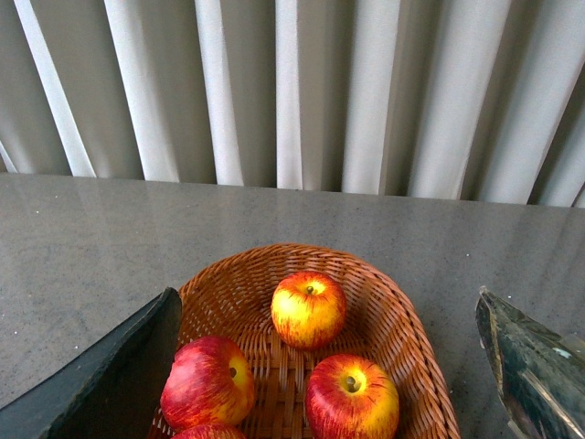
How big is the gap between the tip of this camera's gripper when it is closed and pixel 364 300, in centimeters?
29.8

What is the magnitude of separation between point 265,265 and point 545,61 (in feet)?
1.709

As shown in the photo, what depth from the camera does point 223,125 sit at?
2.105 feet

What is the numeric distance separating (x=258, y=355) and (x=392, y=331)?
0.437 ft

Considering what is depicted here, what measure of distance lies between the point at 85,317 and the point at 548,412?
1.524ft

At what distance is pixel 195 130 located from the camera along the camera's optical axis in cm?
69.9

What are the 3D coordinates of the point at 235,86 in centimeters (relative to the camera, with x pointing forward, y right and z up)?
(60.0, -9.3, 22.9)

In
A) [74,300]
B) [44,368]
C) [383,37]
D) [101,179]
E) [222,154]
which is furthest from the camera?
[101,179]

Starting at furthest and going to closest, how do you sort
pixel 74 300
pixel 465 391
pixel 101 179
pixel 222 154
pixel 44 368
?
pixel 101 179 > pixel 222 154 > pixel 74 300 > pixel 44 368 > pixel 465 391

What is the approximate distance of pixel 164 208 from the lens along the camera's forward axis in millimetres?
647

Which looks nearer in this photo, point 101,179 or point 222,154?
point 222,154

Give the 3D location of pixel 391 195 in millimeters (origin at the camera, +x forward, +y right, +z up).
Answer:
(728, 199, 59)

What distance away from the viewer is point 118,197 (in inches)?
27.02

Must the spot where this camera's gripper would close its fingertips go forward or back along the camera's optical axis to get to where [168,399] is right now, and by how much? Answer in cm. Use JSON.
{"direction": "forward", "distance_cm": 15.3}

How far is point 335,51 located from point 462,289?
40.6 centimetres

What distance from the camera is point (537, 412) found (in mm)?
76

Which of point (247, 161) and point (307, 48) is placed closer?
point (307, 48)

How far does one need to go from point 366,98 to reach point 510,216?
320 millimetres

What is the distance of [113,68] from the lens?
641 millimetres

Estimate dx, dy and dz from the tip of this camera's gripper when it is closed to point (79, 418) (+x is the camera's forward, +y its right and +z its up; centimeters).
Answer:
(-4.2, -4.4, -1.1)

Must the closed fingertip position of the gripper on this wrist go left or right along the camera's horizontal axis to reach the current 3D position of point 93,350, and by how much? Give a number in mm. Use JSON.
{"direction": "left", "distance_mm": 48}

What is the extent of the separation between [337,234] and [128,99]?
0.430m

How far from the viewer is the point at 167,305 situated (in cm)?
9.0

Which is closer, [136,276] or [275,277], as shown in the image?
[275,277]

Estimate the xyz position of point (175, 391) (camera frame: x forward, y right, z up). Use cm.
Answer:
(25.4, -8.2, -11.7)

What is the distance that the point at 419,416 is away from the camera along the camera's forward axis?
26.8 centimetres

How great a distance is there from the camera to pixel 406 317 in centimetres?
32.4
